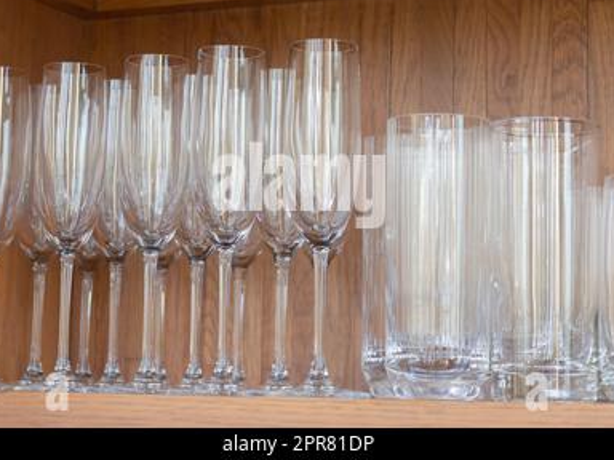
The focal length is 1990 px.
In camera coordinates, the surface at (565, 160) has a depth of 1.20 m.
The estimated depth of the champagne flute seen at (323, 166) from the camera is 1.23 m.
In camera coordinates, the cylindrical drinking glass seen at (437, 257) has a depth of 1.20 m.
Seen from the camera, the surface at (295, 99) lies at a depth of 1.25 m.
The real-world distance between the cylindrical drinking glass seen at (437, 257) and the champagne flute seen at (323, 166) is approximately 0.09 m.
